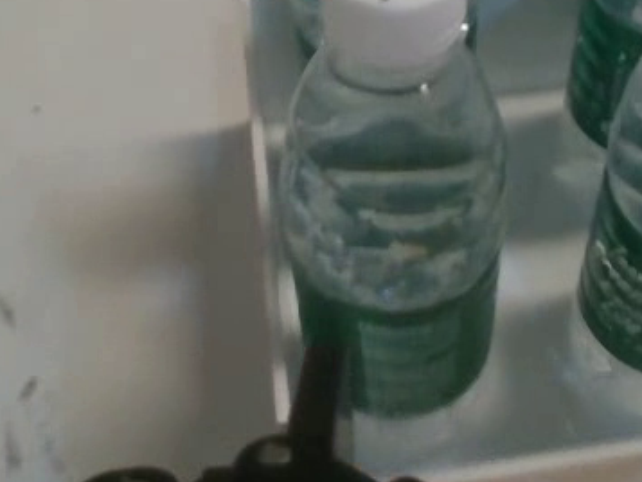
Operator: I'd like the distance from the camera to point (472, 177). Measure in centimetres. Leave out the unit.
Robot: 26.0
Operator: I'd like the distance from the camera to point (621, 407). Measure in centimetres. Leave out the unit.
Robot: 35.0
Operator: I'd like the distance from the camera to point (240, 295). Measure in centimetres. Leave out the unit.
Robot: 39.8
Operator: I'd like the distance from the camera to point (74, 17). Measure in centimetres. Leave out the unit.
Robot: 48.5
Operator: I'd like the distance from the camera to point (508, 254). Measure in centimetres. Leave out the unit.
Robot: 40.0
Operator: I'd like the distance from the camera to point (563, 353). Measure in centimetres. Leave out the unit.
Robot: 37.4
